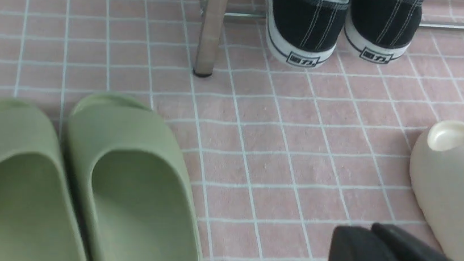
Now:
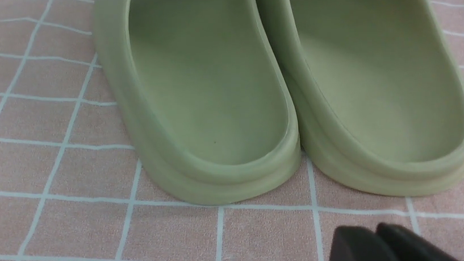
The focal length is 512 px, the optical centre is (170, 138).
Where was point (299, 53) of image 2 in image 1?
[96, 247]
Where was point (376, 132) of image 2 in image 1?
out of view
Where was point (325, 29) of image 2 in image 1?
[124, 194]
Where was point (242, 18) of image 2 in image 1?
[59, 203]
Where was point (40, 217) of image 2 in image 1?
out of view
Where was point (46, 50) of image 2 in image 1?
out of view
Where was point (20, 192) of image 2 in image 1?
out of view
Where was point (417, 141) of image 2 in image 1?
out of view
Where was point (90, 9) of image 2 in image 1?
out of view
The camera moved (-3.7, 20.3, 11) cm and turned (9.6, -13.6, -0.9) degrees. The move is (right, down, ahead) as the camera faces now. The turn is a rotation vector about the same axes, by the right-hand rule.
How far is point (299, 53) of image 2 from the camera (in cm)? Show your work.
Same point in image 1: (96, 247)
Lens distortion: small
Without the rotation = (96, 247) rotated by (-9.6, 13.6, 0.9) degrees = (215, 340)
Disparity in y = 340 - 53 = 287 px
Pixels from centre = 340 - 138 = 202 px
Depth = (focal length × move down - pixels from centre × move ahead) / disparity = (512 × 20.3 - 202 × 11) / 287 = (10393.6 - 2222) / 287 = 8171.6 / 287 = 28.5 cm
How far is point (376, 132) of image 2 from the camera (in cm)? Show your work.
Same point in image 1: out of view, so can't triangulate
Depth by eye ≈ 27.7 cm
